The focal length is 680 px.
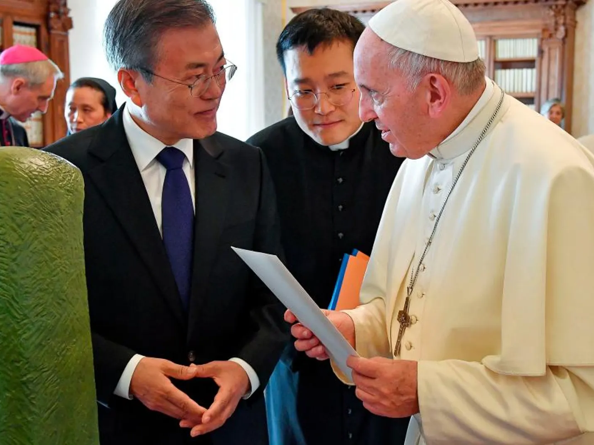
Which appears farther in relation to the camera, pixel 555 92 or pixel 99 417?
pixel 555 92

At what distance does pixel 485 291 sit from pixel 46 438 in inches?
35.7

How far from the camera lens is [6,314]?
620mm

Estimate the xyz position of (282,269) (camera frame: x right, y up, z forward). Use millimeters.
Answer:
(-24, -80, 1155)

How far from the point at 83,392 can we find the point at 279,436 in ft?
5.06

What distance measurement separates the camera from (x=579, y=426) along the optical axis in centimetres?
121

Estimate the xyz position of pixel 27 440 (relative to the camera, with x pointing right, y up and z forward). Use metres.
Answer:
(-0.25, -0.20, 0.63)

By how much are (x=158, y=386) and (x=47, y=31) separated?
21.0 feet

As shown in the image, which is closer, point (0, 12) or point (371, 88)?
point (371, 88)

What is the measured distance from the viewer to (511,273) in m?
1.25

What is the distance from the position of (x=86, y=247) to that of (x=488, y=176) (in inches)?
34.5

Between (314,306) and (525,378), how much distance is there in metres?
0.42

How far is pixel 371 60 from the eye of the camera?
1.37 m

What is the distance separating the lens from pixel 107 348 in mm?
1443

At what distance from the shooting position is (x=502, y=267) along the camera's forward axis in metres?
1.32

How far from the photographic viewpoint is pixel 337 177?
6.79ft

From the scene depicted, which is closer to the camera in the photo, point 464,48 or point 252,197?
point 464,48

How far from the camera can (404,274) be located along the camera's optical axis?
155 centimetres

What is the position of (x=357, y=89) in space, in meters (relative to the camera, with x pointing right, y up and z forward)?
(0.17, 0.39, 1.98)

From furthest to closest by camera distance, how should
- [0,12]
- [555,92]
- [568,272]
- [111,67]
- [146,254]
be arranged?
[555,92]
[0,12]
[111,67]
[146,254]
[568,272]

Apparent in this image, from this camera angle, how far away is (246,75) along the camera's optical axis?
8758mm

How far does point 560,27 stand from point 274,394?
25.7 feet

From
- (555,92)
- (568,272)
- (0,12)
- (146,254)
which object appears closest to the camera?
(568,272)
